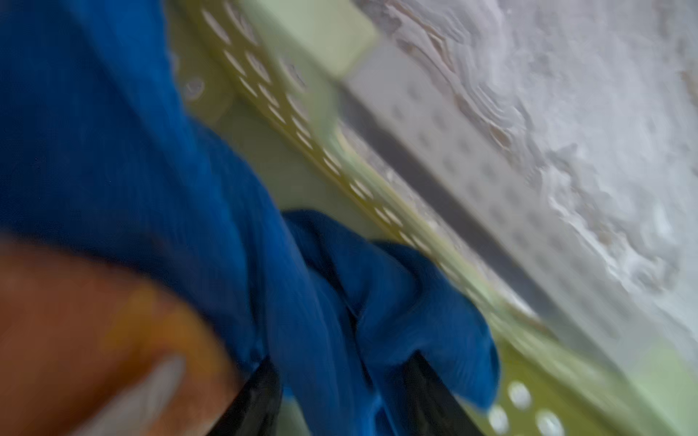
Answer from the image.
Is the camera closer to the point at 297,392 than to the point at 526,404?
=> yes
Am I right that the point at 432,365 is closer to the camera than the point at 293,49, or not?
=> no
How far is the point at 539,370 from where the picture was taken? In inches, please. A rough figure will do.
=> 4 in
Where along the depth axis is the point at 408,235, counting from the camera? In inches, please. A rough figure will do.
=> 4 in
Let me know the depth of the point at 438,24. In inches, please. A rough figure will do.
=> 5 in
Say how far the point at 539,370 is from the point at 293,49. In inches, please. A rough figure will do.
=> 6 in
